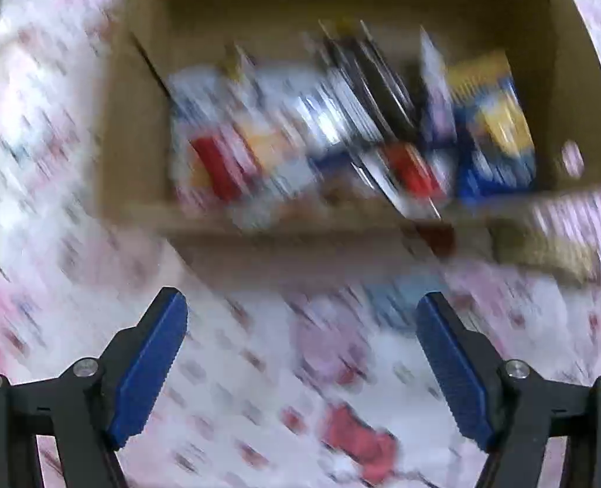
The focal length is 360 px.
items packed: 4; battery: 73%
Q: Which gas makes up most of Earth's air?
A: Nitrogen
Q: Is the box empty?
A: No, it has several items in it.
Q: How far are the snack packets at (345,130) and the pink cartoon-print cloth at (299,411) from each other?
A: Approx. 164 mm.
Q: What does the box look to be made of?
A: Cardboard
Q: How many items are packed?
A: 4 items
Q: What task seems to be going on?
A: The gripper seems to be picking up or packing items at a box.
